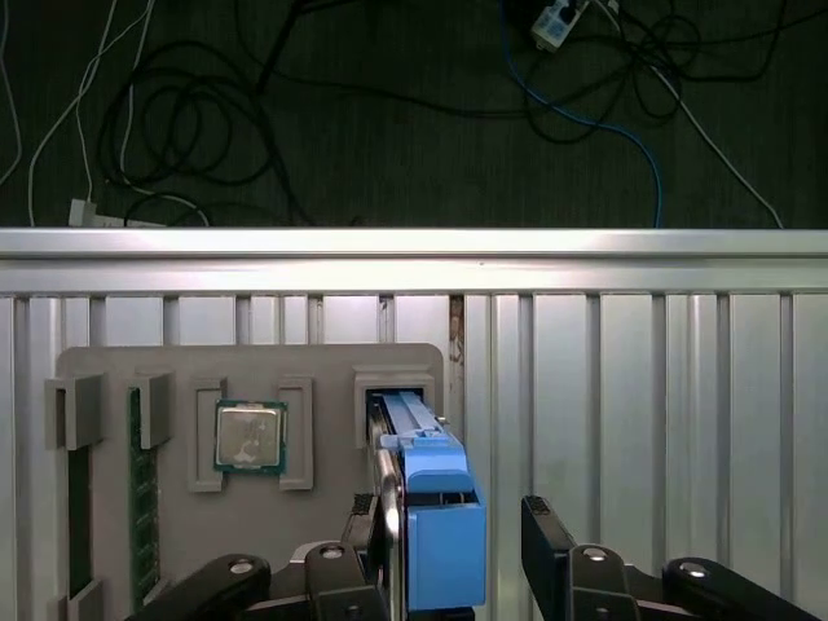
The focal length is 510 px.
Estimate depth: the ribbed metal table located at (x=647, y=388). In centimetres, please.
30.0 centimetres.

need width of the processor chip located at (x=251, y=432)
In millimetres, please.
Probably around 36 millimetres.

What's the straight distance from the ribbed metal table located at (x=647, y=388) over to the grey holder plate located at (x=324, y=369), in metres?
Roughly 0.188 metres.

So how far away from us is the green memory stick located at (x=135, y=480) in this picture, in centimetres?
The camera is 25.0 centimetres from the green memory stick located at (x=135, y=480).

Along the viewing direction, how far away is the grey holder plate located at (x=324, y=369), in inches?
11.0 inches from the camera.

